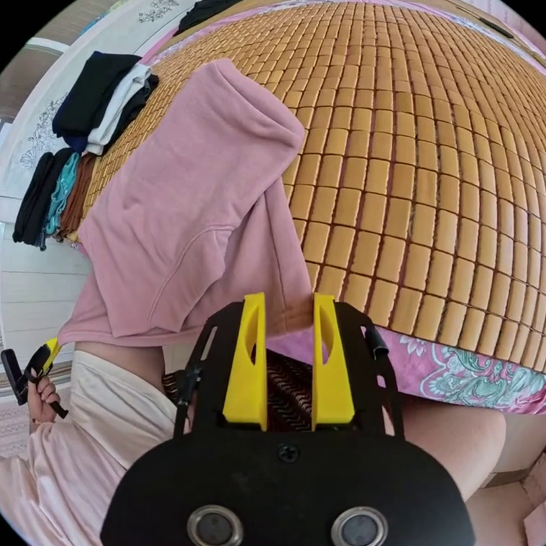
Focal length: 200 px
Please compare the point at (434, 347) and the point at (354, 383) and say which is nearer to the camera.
the point at (354, 383)
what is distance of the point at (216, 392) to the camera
about 2.4 inches
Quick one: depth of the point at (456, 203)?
about 5.5 inches
